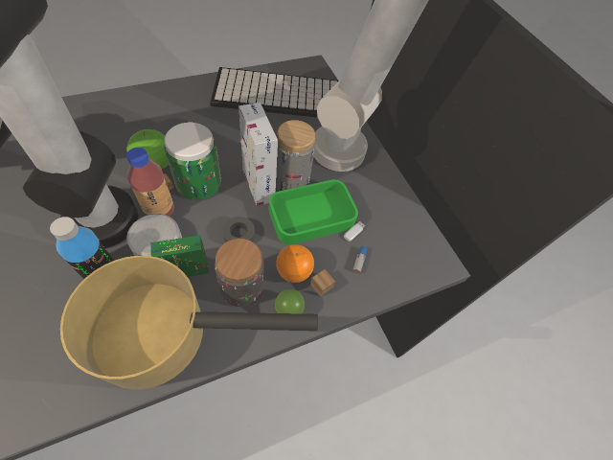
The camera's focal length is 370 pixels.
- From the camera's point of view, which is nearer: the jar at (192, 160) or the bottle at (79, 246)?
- The bottle
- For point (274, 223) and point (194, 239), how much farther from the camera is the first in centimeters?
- About 11.8 centimeters
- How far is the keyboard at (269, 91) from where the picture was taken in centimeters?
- About 87.8 centimeters
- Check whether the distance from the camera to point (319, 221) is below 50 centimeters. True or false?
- False
